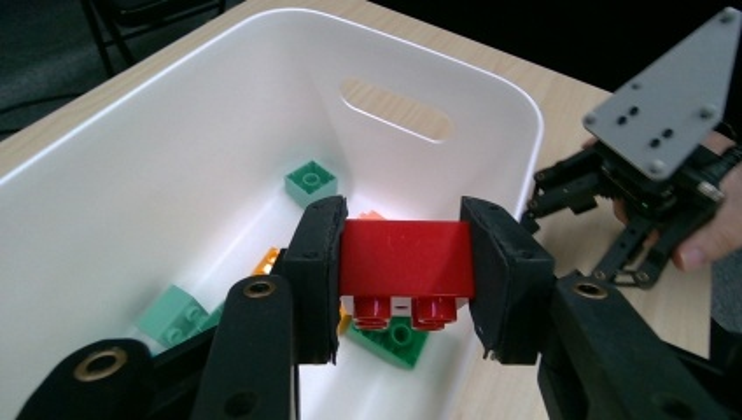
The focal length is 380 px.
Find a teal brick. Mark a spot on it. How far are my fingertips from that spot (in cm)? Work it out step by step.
Where the fingertips would meet: pixel (403, 235), depth ≈ 11.4 cm
Teal brick: pixel (310, 182), depth ≈ 32.2 cm
Ahead = object depth − fingertip depth = 32.2 − 11.4 = 20.8 cm
Right of the fingertips ≈ -6.1 cm
Down from the fingertips ≈ -3.1 cm
Distance = √(ahead² + right² + down²) = √(20.8² + (-6.1)² + (-3.1)²) = 21.9 cm
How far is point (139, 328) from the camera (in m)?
0.23
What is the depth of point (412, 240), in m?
0.10
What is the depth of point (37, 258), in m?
0.17
